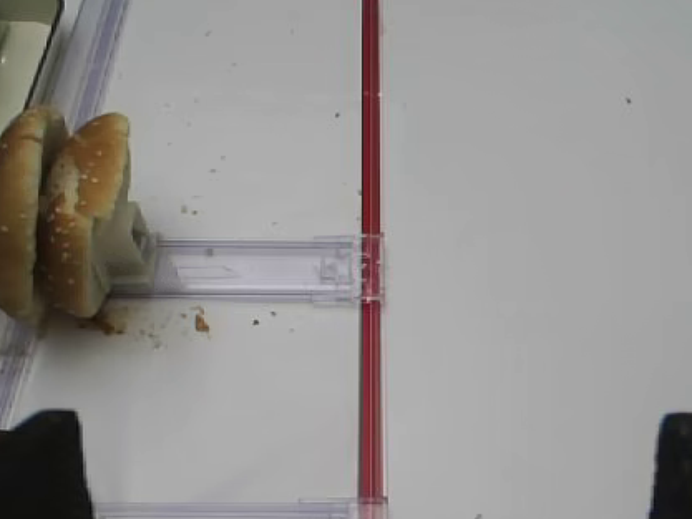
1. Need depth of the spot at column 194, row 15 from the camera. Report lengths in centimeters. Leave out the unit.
48
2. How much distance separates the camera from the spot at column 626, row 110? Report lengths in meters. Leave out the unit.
0.42
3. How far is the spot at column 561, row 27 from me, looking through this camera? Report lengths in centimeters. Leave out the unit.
46
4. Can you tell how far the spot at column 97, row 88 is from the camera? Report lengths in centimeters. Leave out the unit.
45
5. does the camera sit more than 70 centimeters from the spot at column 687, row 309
no
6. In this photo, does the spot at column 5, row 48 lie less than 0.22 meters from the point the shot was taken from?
no
